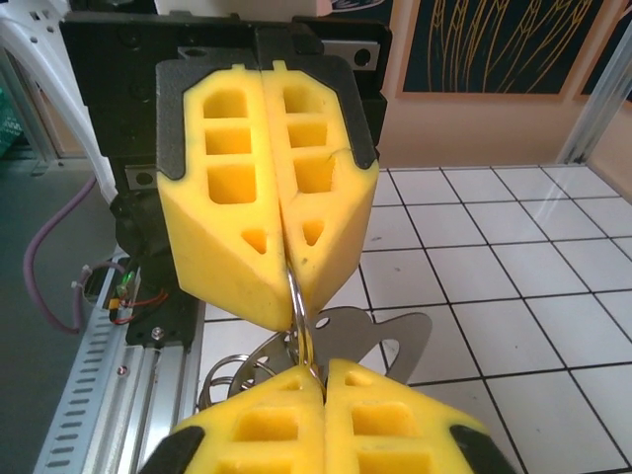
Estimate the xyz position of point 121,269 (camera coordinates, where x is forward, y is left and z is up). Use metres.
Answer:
(0.499, 0.249, -0.036)

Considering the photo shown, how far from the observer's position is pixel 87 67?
4.30 inches

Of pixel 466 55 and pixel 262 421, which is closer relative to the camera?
pixel 262 421

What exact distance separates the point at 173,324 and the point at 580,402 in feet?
1.45

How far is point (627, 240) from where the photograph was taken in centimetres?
59.3

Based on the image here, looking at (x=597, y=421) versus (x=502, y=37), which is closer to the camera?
(x=597, y=421)

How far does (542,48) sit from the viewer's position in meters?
0.67

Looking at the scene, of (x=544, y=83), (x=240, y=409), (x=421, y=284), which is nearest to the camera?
(x=240, y=409)

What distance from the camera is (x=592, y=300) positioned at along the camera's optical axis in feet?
1.64

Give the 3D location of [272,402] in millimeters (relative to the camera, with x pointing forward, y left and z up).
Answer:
(72, 8, -30)

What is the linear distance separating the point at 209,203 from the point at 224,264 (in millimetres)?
13

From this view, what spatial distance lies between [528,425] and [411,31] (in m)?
0.58

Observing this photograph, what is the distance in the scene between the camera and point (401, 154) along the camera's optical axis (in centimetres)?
76.7

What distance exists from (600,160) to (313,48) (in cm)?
88.5

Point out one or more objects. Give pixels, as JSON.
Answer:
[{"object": "keys", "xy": [351, 331]}, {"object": "keyring", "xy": [297, 314]}]

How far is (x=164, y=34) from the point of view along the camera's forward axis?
109 mm

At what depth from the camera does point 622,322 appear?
47.6 cm

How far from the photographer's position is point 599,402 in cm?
40.0
